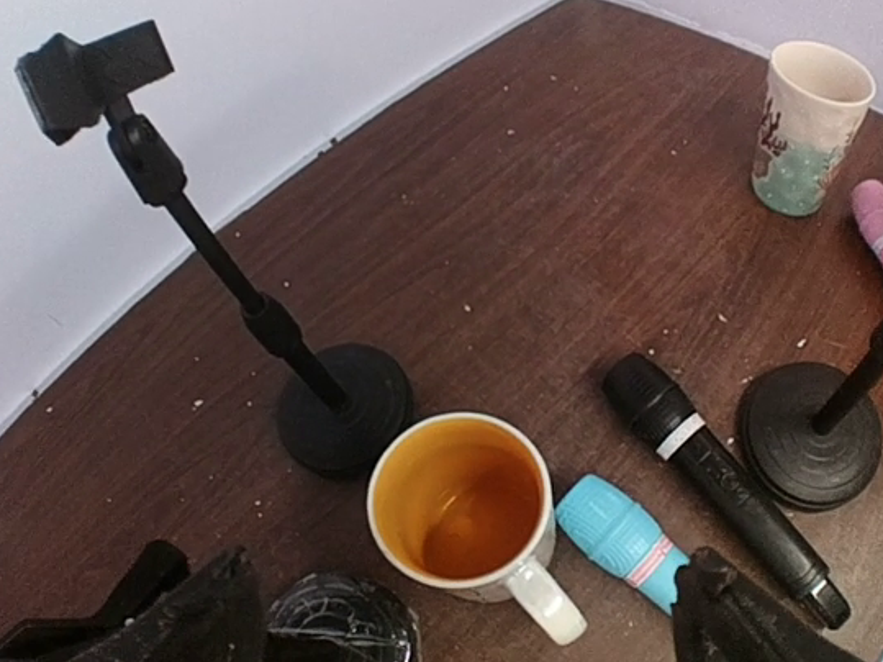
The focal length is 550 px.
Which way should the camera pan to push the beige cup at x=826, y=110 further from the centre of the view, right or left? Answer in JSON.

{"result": "left"}

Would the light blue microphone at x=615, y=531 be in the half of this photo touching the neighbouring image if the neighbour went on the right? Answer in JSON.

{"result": "yes"}

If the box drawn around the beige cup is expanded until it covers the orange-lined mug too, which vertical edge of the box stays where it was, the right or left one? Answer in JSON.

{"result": "right"}

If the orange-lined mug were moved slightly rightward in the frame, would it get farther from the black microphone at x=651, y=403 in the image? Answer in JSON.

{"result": "no"}

